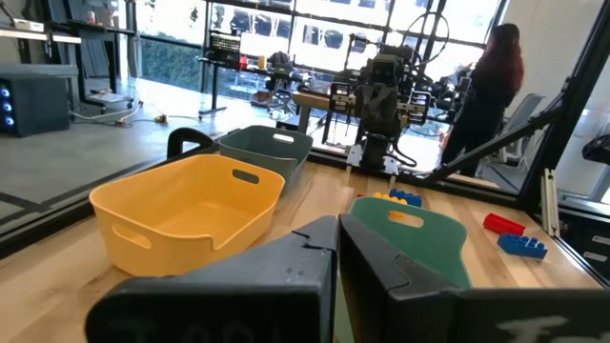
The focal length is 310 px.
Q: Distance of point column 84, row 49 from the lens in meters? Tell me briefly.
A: Roughly 3.37 m.
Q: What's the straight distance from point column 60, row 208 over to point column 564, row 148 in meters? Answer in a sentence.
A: That's roughly 0.90 m.
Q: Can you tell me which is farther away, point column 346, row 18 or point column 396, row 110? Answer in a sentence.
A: The more distant is point column 346, row 18.
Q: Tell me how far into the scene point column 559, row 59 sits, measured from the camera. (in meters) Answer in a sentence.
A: That's 3.34 m.
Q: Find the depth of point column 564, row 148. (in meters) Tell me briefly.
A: 0.65 m or so.
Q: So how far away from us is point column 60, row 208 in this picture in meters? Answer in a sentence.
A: It's roughly 0.37 m from the lens.
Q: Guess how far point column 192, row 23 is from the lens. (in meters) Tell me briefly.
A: Looks like 3.89 m.
